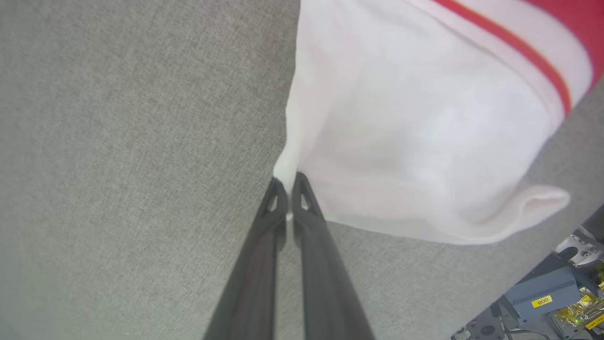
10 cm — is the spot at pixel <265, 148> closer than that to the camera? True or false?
False
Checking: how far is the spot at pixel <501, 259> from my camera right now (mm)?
141 mm
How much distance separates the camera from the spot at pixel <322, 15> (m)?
0.108 m
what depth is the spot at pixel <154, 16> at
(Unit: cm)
11.7 cm
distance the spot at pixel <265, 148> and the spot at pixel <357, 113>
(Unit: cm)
5.4 cm
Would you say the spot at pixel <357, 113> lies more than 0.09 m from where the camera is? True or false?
True
